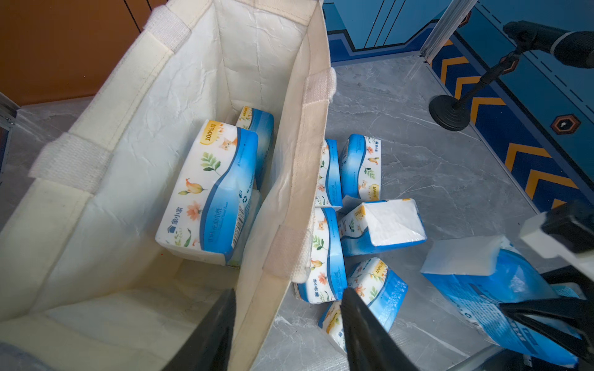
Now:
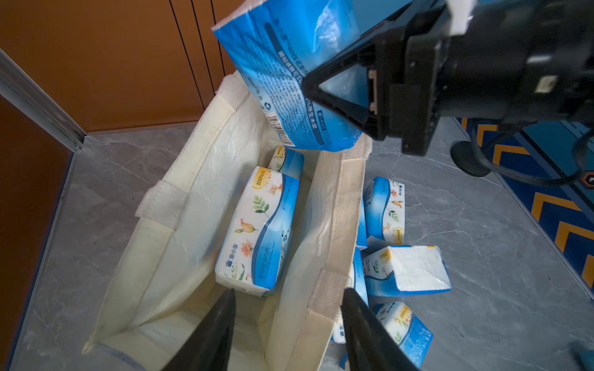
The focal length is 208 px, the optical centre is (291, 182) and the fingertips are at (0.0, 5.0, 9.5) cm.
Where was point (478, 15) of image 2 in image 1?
out of view
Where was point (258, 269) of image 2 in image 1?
[207, 233]
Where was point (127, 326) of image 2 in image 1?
[26, 311]
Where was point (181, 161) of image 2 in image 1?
[97, 110]
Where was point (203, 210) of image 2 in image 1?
[137, 171]
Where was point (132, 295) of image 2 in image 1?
[31, 273]
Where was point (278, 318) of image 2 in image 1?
[238, 284]
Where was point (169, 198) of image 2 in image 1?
[81, 155]
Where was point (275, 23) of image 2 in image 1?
out of view
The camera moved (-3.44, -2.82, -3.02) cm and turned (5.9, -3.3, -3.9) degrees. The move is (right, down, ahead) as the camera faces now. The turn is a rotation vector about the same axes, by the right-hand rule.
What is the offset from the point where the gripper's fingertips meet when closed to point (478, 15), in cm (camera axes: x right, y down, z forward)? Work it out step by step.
Same point in image 1: out of view, so can't triangulate
Depth ≈ 11.2 cm
Right of the camera ≈ 10.1 cm
Down from the camera ≈ -8.4 cm
From the fingertips = (right, down, depth) − fingertips = (10.1, -8.4, 11.2) − (0.0, 5.0, 9.5) = (10.1, -13.4, 1.7) cm
Between the fingers? no
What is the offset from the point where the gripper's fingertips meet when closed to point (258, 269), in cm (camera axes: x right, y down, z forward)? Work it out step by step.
Same point in image 1: (207, 233)
Lens distortion: small
Without the rotation = (207, 233) rotated by (-5.9, 3.3, 3.9) degrees = (214, 249)
Disparity in x = 214 − 258 = -44 px
Pixels from centre = 214 − 291 = -77 px
Depth = (focal length × move right − pixels from centre × move ahead) / disparity = (208 × (-3.44) − (-77) × (-3.02)) / (-44) = (-715.52 − 232.54) / (-44) = -948.06 / (-44) = 21.5 cm
Right of the camera ≈ -3.4 cm
Down from the camera ≈ 8.5 cm
From the fingertips = (right, down, depth) − fingertips = (-3.4, 8.5, 21.5) − (0.0, 5.0, 9.5) = (-3.4, 3.5, 12.0) cm
Between the fingers? no
